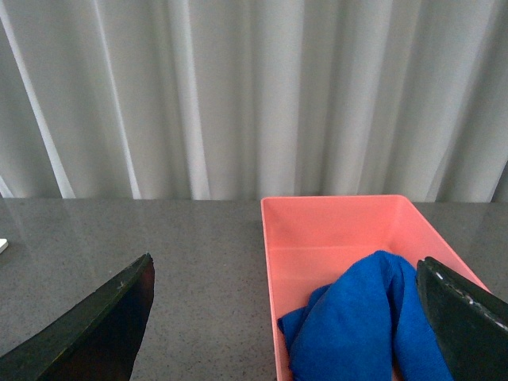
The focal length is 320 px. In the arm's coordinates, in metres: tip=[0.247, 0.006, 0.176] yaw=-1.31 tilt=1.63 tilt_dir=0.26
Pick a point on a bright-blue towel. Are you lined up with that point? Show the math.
Bright-blue towel: pixel (361, 325)
Spot straight below the gripper: below the image
Error right in the image ~ 0.105 m
Error up in the image ~ 0.165 m
Image right, in the arm's axes = (cos(yaw), sin(yaw)) = (cos(-1.31), sin(-1.31)) = (0.258, -0.966)
Image up, in the arm's axes = (-sin(yaw), cos(yaw)) = (0.966, 0.258)
Move = error right * image right + error up * image up = 0.105 * (0.258, -0.966) + 0.165 * (0.966, 0.258) = (0.186, -0.059) m
Target = tip + move = (0.247, 0.006) + (0.186, -0.059) = (0.433, -0.053) m
Distance to move = sqrt(0.186**2 + (-0.059)**2) = 0.195 m
Lined up (within 0.02 m)? 0.195 >= 0.02, so no
